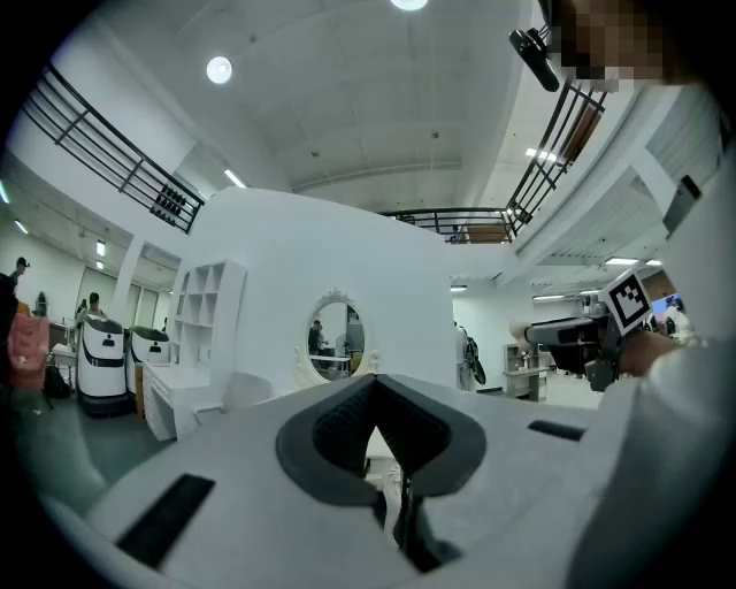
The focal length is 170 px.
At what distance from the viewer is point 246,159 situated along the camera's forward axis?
10.895 ft

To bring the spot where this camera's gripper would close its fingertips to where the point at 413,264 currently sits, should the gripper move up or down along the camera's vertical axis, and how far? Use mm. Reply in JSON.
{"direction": "up", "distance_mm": 255}

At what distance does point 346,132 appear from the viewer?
351.4 centimetres

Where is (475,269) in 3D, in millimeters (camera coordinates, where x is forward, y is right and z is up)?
(2958, 1957, 397)

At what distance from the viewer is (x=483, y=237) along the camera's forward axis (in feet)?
9.874

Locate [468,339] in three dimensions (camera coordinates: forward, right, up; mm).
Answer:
(2807, 1744, -878)

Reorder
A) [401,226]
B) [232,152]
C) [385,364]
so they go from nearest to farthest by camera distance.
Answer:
[385,364] → [401,226] → [232,152]

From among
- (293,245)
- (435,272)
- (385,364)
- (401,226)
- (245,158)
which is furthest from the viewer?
(245,158)

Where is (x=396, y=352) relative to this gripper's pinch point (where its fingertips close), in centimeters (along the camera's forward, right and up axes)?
(100.4, 16.0, -35.9)

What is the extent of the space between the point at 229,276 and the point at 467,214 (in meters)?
4.172

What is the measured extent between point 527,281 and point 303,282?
4911 millimetres

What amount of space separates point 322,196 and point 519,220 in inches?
224.20

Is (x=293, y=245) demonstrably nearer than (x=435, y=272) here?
No

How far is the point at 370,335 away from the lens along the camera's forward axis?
115.6 centimetres

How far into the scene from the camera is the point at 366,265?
133.5 cm

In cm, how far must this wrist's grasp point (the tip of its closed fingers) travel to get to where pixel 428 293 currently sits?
114.7

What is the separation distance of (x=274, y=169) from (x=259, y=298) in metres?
5.153

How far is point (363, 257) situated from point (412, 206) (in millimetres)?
5578

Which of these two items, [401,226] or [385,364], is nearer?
[385,364]

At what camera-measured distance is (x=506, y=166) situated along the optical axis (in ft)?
10.157

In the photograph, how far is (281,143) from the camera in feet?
11.753

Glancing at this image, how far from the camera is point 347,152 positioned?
4091 mm

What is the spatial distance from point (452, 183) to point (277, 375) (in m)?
6.483

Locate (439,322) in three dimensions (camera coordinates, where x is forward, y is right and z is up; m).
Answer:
(1.118, 0.465, -0.215)

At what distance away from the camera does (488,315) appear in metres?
3.434

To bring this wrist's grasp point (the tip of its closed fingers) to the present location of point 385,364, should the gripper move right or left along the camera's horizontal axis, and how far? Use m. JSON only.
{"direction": "right", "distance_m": 0.091}

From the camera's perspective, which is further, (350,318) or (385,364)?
(350,318)
